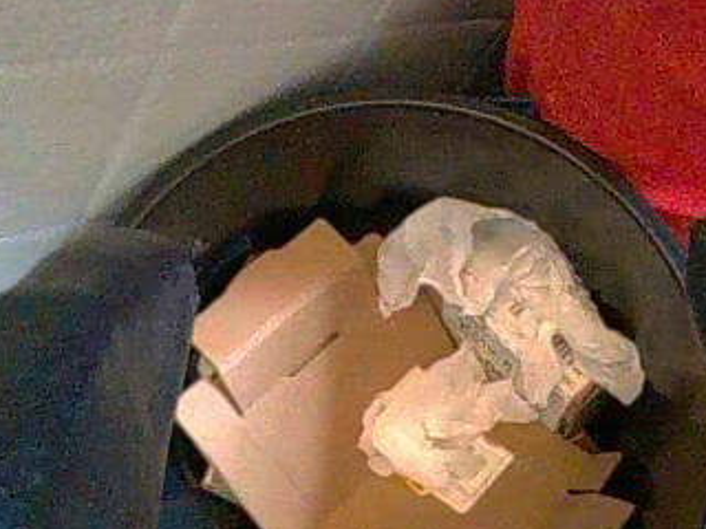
Looking through the camera, point (365, 95) is about 398 mm away.
From the camera, point (645, 347) is more distant than point (689, 164) by 72 mm.
From the lens, point (517, 91) is about 389 mm away.
Measured point to point, point (367, 333) and point (365, 95) are 137 mm apart.
